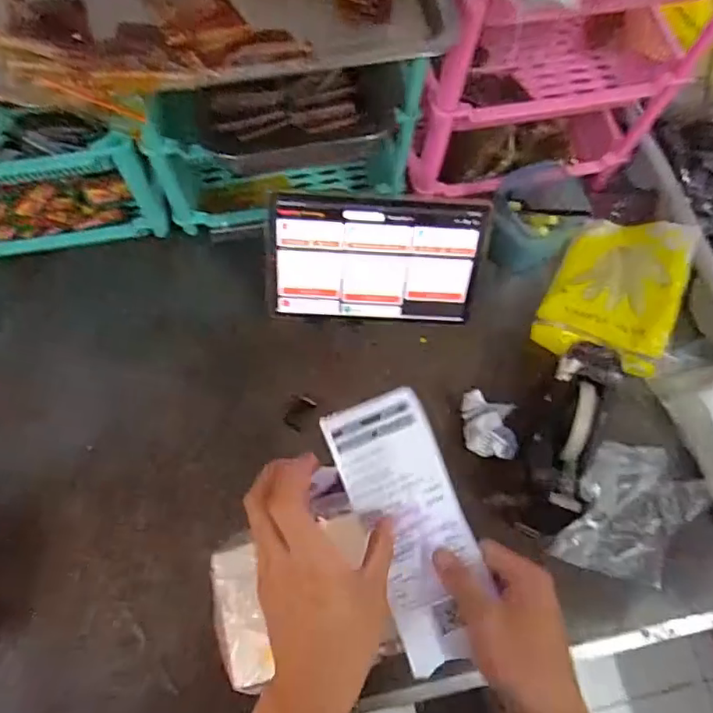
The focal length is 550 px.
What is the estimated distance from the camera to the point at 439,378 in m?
0.69

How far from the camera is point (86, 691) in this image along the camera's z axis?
0.55m

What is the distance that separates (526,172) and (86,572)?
2.324ft

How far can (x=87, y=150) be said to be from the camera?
1.856 feet

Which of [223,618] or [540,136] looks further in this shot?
[540,136]

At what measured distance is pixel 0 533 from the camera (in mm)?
616

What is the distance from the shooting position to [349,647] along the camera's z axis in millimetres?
356

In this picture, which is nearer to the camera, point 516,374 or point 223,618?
point 223,618

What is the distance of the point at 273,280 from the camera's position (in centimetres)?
66.2

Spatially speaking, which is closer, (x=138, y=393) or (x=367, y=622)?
(x=367, y=622)

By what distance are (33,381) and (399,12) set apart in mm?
590

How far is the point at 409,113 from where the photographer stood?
598 millimetres

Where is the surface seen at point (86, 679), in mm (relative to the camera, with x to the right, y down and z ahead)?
(-271, 325, 555)

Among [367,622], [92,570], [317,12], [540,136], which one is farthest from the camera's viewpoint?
[540,136]

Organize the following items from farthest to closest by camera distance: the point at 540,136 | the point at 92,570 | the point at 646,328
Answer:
1. the point at 540,136
2. the point at 646,328
3. the point at 92,570

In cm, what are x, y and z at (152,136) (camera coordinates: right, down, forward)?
(-20.3, -22.0, 55.0)

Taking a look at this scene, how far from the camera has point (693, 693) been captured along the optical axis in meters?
1.26

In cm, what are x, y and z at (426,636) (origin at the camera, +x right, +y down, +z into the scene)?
(5.0, 20.1, 39.5)

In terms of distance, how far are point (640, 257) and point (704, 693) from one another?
111.4 cm

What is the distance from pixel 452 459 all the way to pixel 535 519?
11.3 cm

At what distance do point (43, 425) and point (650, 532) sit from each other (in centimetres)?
72.7

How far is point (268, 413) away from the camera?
2.197 feet

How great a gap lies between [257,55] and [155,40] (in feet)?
0.26
